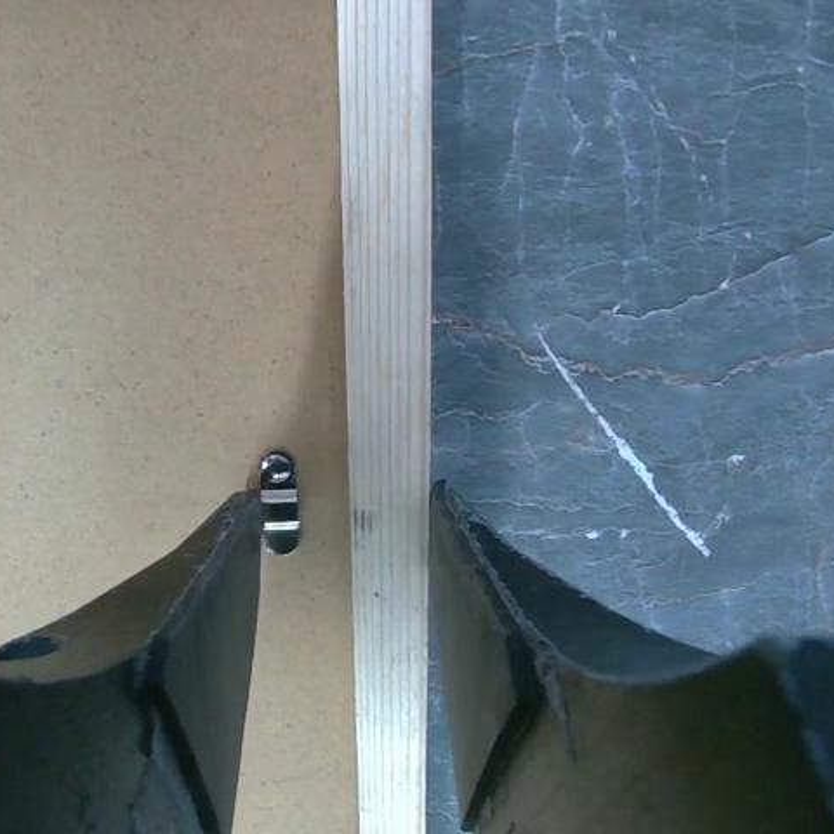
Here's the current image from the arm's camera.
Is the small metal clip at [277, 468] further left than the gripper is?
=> yes
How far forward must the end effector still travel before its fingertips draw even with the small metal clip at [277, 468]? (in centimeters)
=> About 0.6 cm.
